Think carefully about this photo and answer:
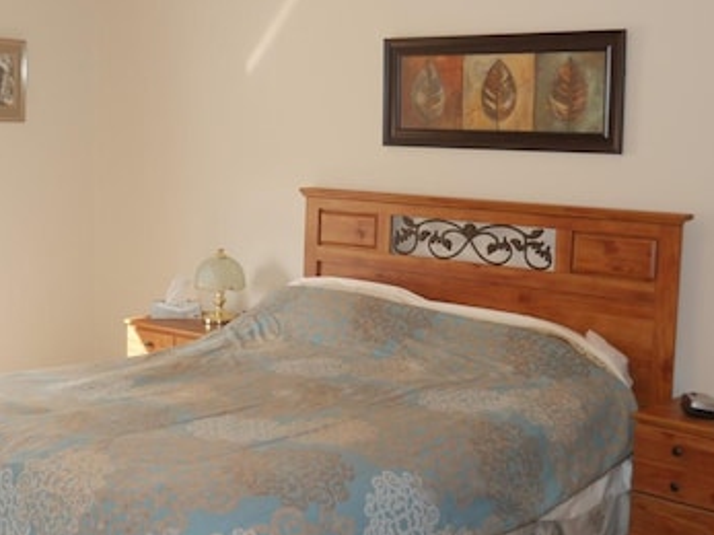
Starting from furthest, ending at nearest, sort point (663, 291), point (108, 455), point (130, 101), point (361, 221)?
point (130, 101) → point (361, 221) → point (663, 291) → point (108, 455)

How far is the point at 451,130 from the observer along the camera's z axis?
14.5 feet

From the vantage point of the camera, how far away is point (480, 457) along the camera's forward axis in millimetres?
3084

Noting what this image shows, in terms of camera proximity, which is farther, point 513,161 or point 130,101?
point 130,101

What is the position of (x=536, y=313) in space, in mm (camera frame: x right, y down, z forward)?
(659, 169, 4160)

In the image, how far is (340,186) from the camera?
4829 millimetres

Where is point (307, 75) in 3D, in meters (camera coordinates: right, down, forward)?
(-0.22, -0.85, 4.93)

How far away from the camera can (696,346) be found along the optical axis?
3.84 metres

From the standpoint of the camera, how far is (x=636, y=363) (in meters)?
3.90

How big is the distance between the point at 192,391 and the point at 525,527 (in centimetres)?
108

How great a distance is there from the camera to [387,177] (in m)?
4.67

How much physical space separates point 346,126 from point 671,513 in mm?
2148

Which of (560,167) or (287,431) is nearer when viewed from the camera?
(287,431)

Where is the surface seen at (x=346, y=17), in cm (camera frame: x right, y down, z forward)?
(-4, -107, 477)

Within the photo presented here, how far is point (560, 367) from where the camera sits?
3703 mm

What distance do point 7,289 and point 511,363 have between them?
2877 mm

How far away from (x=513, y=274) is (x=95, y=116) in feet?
8.78

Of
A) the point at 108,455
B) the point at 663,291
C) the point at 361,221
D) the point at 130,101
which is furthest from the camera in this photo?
the point at 130,101

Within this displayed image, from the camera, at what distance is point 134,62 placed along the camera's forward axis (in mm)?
5637

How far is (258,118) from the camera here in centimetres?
513

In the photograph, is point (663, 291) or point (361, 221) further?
point (361, 221)

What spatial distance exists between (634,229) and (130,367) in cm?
178

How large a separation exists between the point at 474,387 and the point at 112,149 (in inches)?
116
